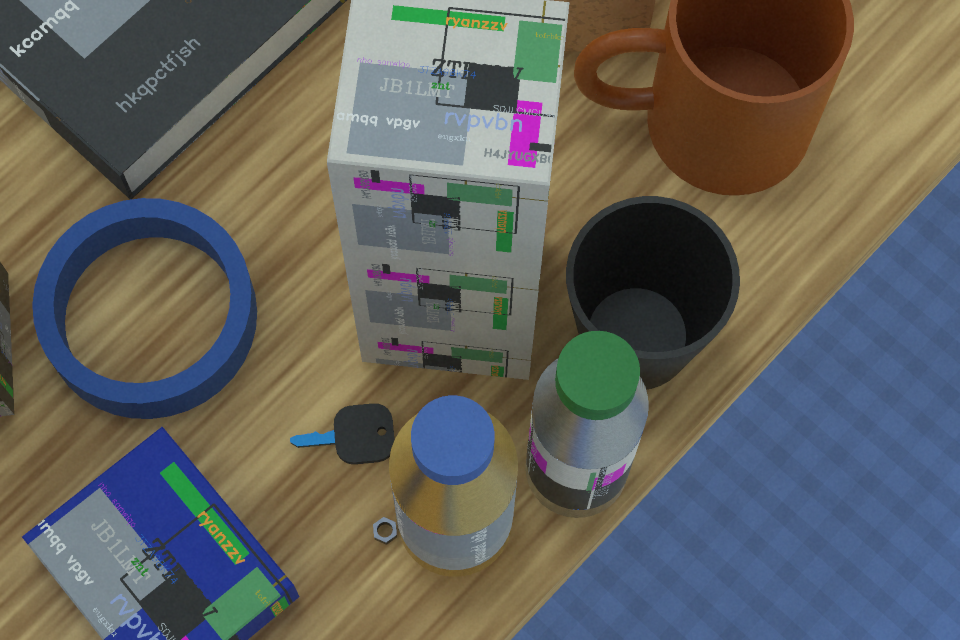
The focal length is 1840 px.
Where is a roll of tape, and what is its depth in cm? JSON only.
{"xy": [108, 236], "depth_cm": 81.2}
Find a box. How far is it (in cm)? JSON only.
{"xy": [160, 553], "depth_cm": 75.2}
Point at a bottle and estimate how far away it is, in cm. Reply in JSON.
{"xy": [454, 486], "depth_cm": 66.9}
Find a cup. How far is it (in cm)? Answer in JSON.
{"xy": [653, 281], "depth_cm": 80.8}
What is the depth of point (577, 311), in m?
0.735
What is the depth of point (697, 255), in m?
0.769
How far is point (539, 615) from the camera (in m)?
1.485
